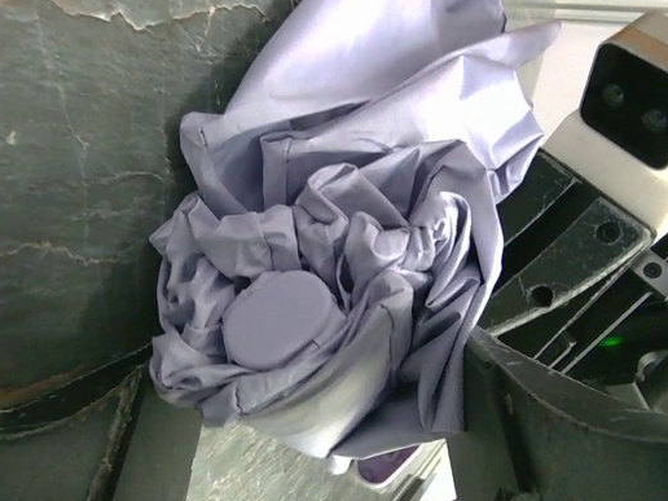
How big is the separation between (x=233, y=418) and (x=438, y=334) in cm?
5.0

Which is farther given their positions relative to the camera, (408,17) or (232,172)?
(408,17)

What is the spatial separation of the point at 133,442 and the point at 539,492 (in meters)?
0.07

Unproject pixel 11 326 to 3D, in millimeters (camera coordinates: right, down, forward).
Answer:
(-61, 14, 94)

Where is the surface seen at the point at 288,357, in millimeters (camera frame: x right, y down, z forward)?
(-9, 21, 97)

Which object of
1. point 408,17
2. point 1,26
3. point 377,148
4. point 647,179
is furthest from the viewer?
point 647,179

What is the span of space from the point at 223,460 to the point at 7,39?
0.15 m

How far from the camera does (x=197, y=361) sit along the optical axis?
10.3cm

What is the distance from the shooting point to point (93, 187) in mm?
104

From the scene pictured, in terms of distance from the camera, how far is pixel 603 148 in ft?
0.68

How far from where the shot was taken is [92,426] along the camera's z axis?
7.2 cm

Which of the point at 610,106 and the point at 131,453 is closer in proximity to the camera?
the point at 131,453

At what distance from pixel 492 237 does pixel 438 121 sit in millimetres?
48

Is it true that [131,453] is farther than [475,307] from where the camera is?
No

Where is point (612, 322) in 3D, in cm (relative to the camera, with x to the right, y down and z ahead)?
(11.0, 2.9, 20.0)

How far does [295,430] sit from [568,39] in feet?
2.99

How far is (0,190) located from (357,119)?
8.2cm

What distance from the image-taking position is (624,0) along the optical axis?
789mm

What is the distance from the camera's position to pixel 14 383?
3.85 inches

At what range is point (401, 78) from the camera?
17.2cm

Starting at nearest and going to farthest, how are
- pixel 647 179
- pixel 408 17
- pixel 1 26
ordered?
pixel 1 26
pixel 408 17
pixel 647 179

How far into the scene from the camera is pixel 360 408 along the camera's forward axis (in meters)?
0.11

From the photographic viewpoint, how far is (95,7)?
9.5 cm
